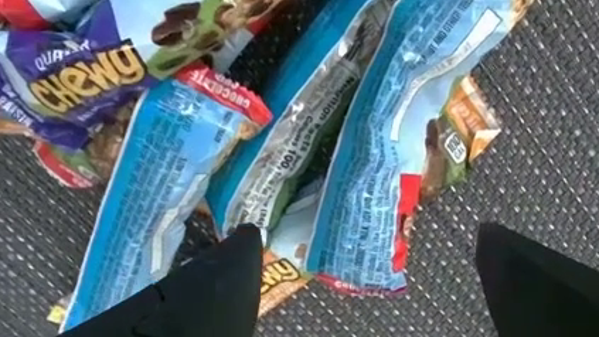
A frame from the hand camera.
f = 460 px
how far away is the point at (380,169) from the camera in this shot That's 5.1 in.
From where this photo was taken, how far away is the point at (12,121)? It's about 6.4 in away.
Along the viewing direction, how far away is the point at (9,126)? Looks like 6.4 in.
